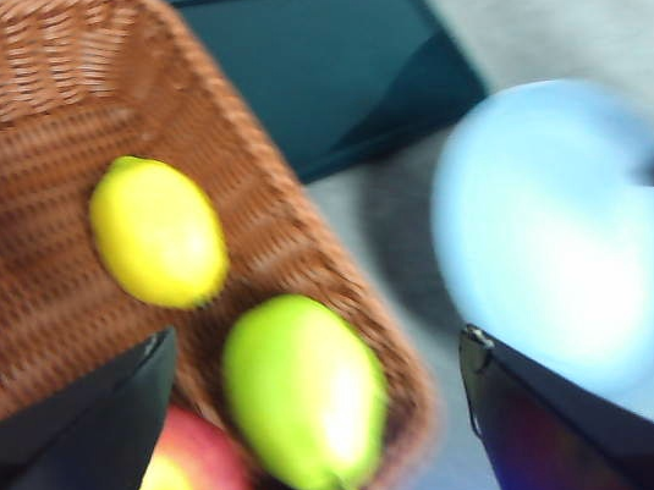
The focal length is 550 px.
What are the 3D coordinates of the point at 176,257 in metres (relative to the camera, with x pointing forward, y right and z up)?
(0.256, -0.069, -0.006)

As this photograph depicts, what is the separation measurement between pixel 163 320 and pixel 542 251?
0.241 m

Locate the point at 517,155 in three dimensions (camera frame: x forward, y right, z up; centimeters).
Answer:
(37.0, 12.6, 5.9)

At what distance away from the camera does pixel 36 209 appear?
0.288 meters

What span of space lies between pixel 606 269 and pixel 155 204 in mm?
296

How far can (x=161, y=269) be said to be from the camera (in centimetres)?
25.4

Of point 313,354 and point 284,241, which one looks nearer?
point 313,354

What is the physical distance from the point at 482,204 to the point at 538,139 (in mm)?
67

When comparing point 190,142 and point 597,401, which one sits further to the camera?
point 190,142

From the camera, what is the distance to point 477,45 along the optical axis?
1.688 feet

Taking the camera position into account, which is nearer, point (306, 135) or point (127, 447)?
point (127, 447)

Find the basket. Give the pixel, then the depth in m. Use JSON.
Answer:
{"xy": [29, 73], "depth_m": 0.293}

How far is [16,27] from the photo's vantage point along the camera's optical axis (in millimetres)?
272

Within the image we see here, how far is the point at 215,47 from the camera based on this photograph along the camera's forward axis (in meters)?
0.381

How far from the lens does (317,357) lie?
242 millimetres

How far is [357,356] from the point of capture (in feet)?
0.828

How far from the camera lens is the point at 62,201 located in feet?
0.970
